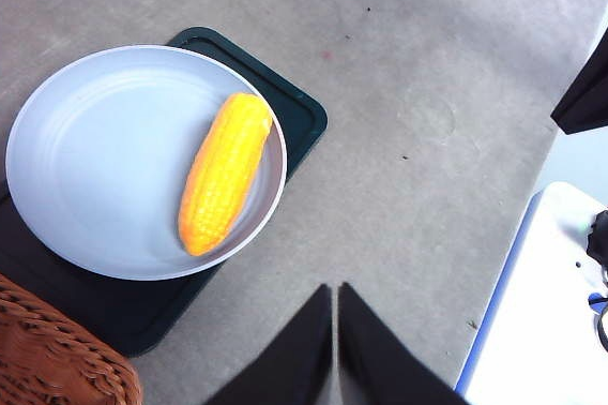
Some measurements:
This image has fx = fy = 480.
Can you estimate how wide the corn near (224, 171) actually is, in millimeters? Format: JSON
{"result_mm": 49}

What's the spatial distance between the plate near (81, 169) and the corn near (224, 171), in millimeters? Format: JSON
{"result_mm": 112}

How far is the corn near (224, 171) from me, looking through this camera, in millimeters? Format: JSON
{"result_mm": 379}

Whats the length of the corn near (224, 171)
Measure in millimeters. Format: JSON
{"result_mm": 142}

